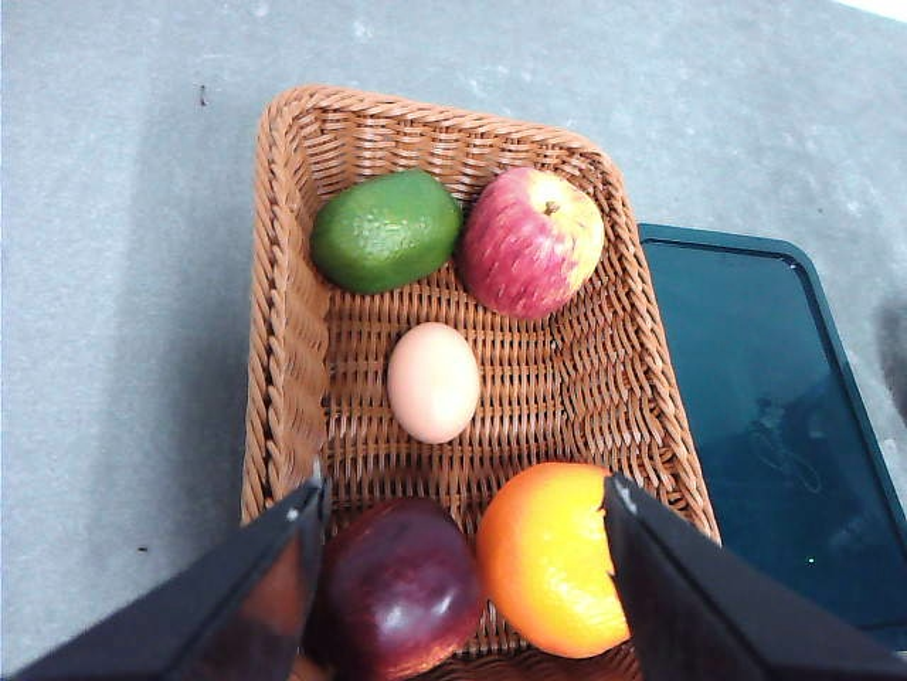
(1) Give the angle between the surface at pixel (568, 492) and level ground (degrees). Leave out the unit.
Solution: 21
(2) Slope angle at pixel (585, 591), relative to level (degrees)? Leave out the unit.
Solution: 18
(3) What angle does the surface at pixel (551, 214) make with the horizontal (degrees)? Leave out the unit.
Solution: 9
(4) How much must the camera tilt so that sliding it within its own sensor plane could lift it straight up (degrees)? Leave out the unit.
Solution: 58
